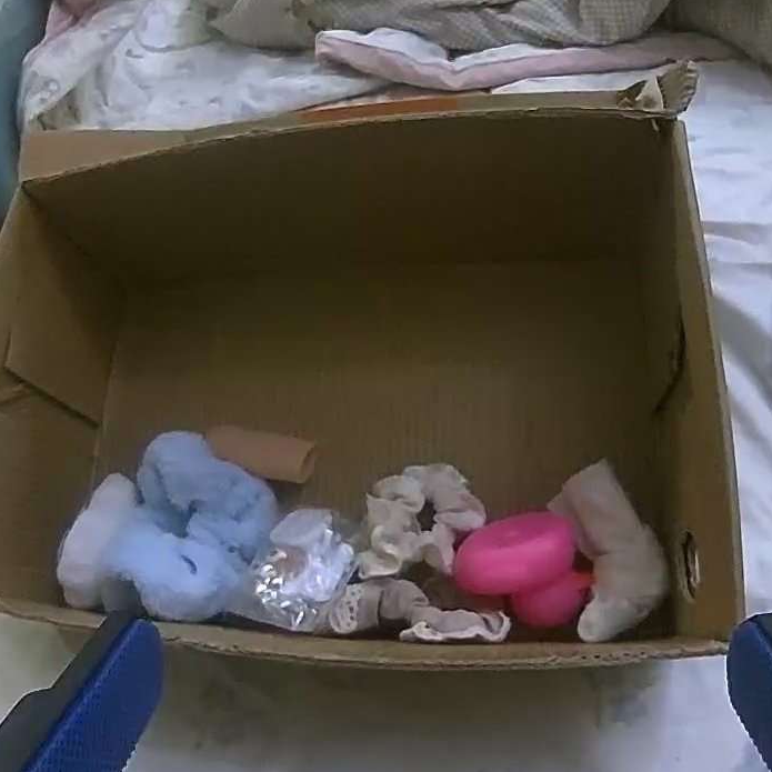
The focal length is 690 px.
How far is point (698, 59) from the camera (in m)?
0.62
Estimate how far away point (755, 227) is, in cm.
39.6
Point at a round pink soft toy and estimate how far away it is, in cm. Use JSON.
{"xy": [527, 551], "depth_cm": 24.4}
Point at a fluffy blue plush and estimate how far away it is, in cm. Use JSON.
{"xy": [193, 537], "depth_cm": 26.6}
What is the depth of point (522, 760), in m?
0.23
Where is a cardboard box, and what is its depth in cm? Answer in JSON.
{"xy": [478, 286], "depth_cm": 32.4}
